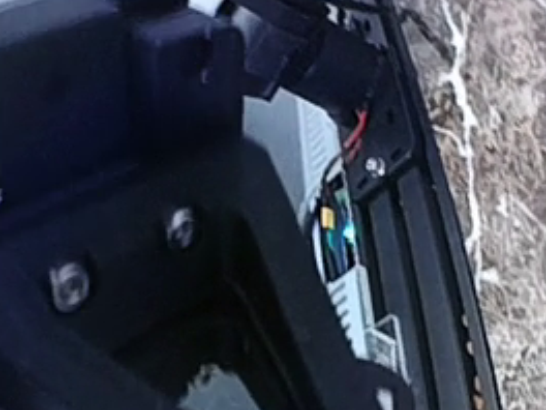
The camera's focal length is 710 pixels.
Q: Checking: how far is the surface at x=300, y=56 from my camera right now (centimeters)? No need to be exact. Format: JSON
A: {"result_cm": 47}
Q: Estimate depth: the surface at x=532, y=253. Give it in centimeters. No need to be exact. Format: JSON
A: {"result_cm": 36}
Q: How far away does the surface at x=309, y=340 sit from the point where this was shot (centimeters)? No need to be exact. Format: JSON
A: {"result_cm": 10}
Q: does the surface at x=422, y=330 sit closer to the lens than the surface at x=58, y=65 does
Format: JSON
A: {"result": false}
Q: How far would I have to move to get from the surface at x=58, y=65 to the surface at x=309, y=340 in a straight line (centimeters)? No need to be exact. Format: JSON
A: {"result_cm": 6}
Q: I want the one farther from the camera, the surface at x=367, y=398 or the surface at x=489, y=266. Format: JSON
A: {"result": "surface at x=489, y=266"}
Q: what is distance between the surface at x=300, y=56 and the surface at x=367, y=398
Give it in centimeters. No need to be exact. Format: JSON
A: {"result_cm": 40}
Q: Can you measure the surface at x=532, y=253 to the surface at x=489, y=266 (centimeters)? No need to be exact. Format: JSON
A: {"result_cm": 3}
